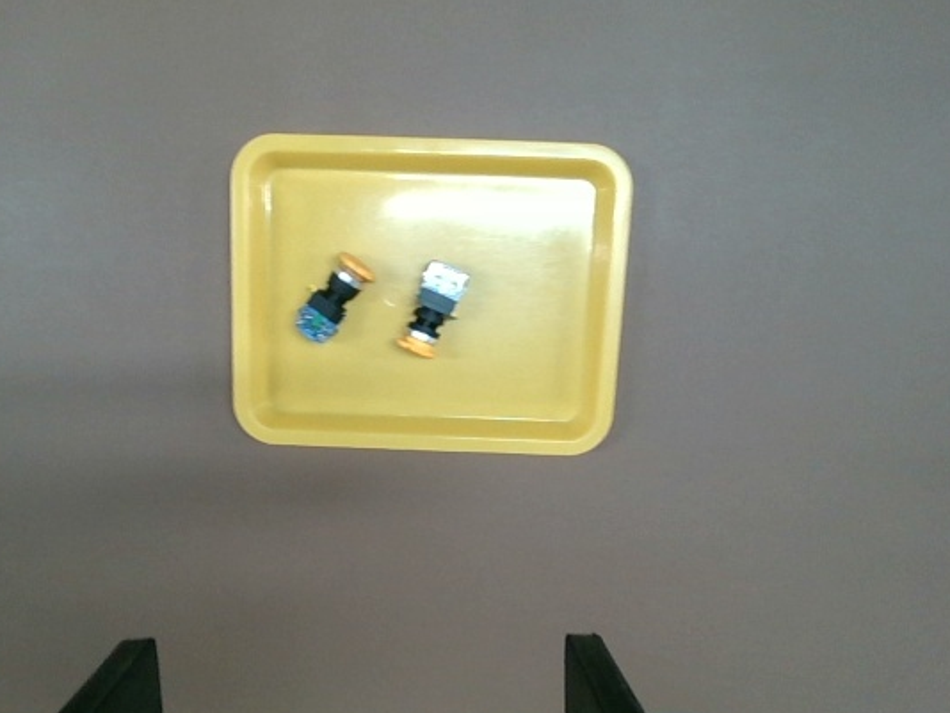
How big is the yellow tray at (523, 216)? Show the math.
Real span ≈ 33.2 cm
Edges: (233, 287), (621, 300)
Span in the image = √((621 - 233)² + (300 - 287)²) = 388 px
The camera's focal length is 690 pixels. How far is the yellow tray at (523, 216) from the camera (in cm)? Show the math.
Distance from the camera = focal length × real span / span in the image = 690 × 33.2 / 388 = 59.0 cm
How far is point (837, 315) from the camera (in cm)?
60.4
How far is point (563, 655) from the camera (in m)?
0.67
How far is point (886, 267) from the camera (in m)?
0.59
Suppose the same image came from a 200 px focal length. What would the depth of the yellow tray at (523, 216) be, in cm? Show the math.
Distance from the camera = focal length × real span / span in the image = 200 × 33.2 / 388 = 17.1 cm
